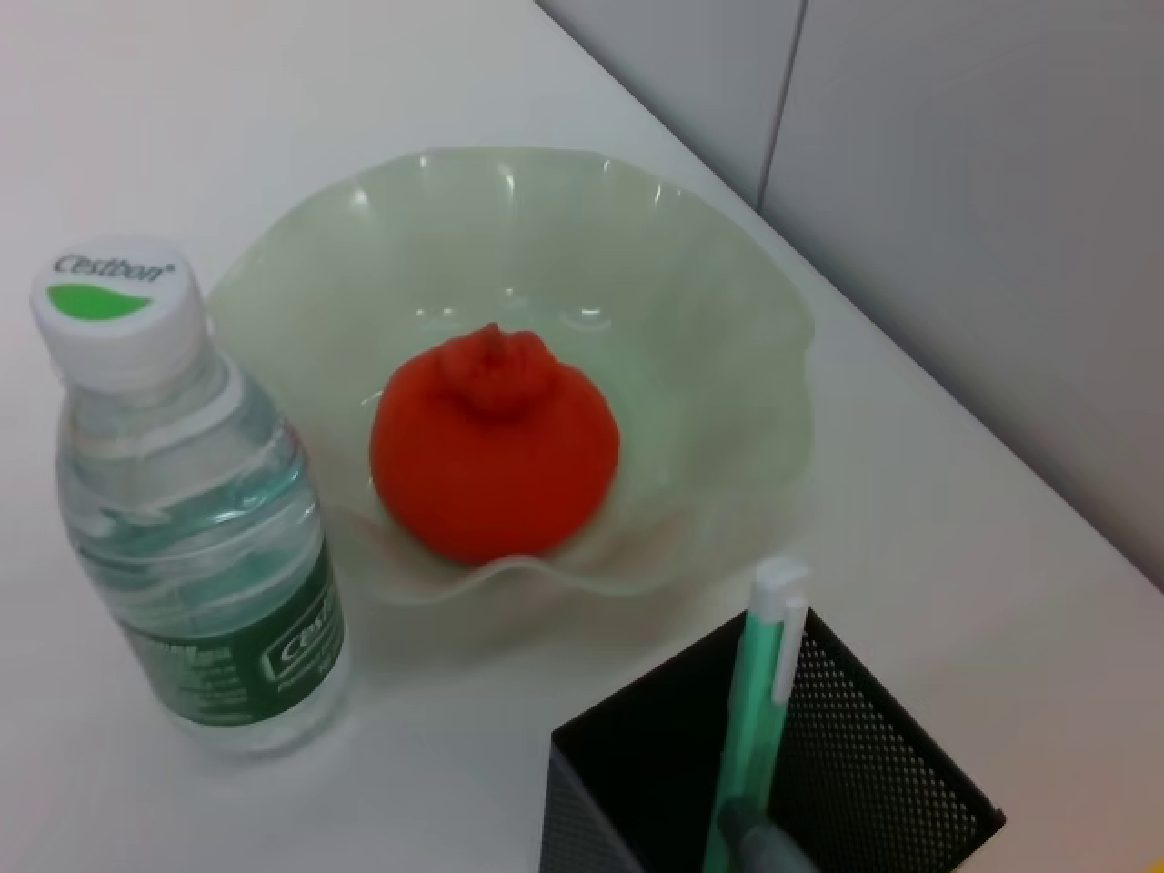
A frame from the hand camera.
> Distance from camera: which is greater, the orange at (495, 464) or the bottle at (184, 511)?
That would be the orange.
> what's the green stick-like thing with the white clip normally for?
It looks like a pen, so it's for writing.
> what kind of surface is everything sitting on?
It's all on a plain white tabletop.
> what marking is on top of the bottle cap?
The cap has the word Cestbon and a green leaf-like shape printed on it.
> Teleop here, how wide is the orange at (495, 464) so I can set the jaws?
83 millimeters or so.
